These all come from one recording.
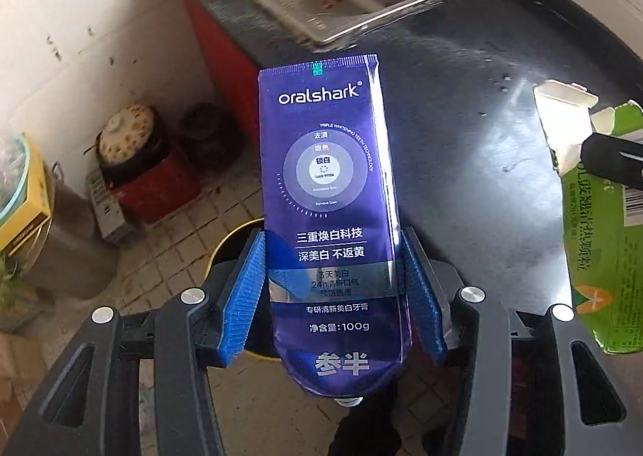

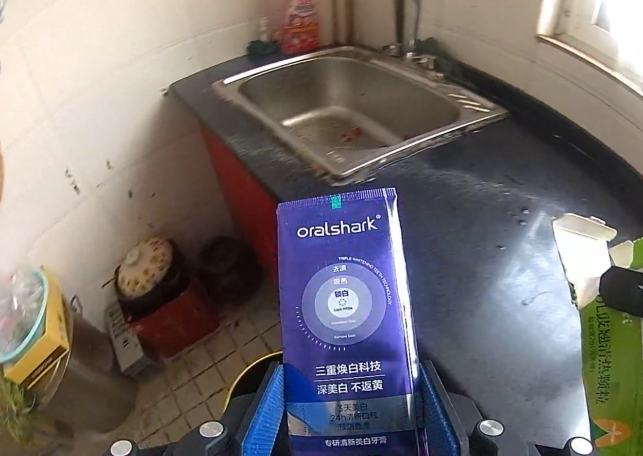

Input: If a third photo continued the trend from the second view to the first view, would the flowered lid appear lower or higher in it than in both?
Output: Higher
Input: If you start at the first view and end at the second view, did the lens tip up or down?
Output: Up
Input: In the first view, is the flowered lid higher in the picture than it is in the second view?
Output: Yes
